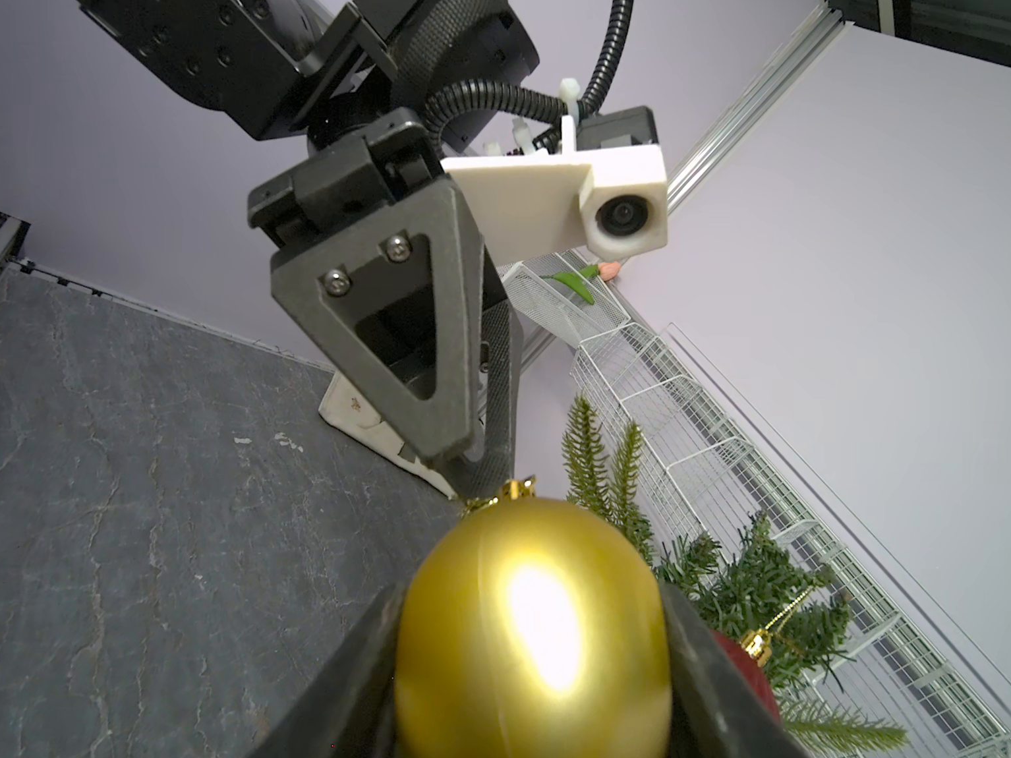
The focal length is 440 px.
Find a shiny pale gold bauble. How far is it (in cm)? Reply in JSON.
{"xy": [530, 641], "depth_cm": 6.8}
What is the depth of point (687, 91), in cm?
74.4
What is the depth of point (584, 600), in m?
0.072
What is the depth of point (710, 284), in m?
0.740
